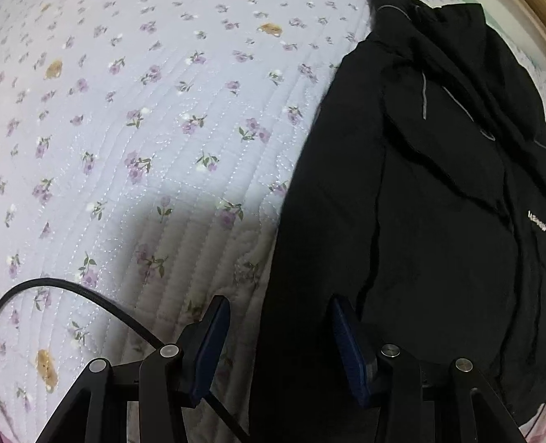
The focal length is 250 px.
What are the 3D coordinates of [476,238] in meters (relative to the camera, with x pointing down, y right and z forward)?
(0.011, 0.157, 0.152)

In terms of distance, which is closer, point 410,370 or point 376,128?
point 410,370

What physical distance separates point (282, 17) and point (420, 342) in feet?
0.946

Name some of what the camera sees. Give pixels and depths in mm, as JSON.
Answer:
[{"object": "bed", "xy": [144, 138], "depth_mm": 126}]

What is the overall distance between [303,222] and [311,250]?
14mm

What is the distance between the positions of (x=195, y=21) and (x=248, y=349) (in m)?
0.247

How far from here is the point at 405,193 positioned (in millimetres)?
145

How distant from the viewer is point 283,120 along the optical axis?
14.9 centimetres

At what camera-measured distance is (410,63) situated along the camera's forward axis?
194mm

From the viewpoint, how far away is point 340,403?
0.328ft

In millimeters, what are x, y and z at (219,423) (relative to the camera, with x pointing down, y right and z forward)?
(99, -28, 95)

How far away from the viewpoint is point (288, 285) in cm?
11.6

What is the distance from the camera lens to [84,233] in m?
0.105

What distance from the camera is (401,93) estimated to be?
0.171 m

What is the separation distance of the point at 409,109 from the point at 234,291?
0.586ft

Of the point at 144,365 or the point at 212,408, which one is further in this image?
the point at 212,408

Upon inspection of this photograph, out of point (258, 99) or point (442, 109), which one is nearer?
point (258, 99)

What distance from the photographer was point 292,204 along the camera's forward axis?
12.9 centimetres
